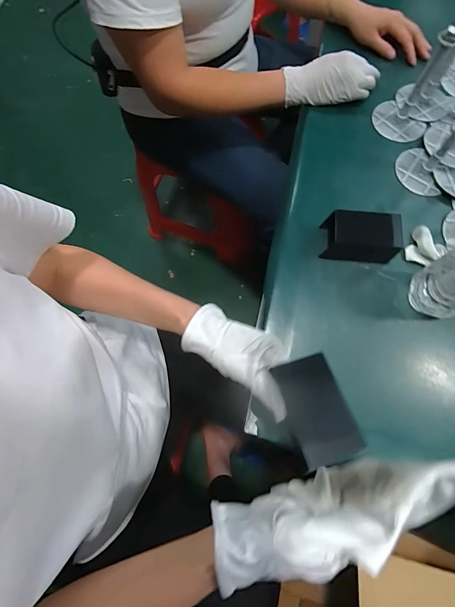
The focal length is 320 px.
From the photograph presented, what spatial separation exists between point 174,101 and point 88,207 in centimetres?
98.2

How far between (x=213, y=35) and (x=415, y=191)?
0.455m

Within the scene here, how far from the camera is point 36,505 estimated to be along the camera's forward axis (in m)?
0.253

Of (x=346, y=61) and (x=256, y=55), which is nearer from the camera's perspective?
(x=346, y=61)

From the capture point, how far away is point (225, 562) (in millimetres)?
269

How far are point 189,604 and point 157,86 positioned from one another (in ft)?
2.176

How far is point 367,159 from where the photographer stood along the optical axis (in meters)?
0.533

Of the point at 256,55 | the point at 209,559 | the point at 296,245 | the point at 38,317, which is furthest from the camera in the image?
the point at 256,55

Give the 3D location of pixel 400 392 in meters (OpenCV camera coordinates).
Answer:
(0.234, 0.117, 0.448)

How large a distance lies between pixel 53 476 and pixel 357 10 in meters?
0.888

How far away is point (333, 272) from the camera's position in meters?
0.494

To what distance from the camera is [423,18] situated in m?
0.772

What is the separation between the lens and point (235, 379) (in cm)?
34.7

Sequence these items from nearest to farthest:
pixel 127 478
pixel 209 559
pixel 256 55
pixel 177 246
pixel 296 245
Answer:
pixel 209 559 → pixel 127 478 → pixel 296 245 → pixel 256 55 → pixel 177 246

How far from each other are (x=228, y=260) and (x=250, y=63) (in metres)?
0.657

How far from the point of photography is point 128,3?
40.4 centimetres

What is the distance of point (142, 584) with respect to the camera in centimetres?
29.8

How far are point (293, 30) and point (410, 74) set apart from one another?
0.872 m

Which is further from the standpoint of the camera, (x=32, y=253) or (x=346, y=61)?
(x=346, y=61)

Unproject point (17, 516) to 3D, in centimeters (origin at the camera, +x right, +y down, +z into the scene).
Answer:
(-14.4, 14.4, 23.9)

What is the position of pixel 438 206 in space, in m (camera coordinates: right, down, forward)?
(0.358, -0.167, 0.531)

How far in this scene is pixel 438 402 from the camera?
1.462ft

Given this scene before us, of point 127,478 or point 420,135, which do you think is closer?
point 127,478
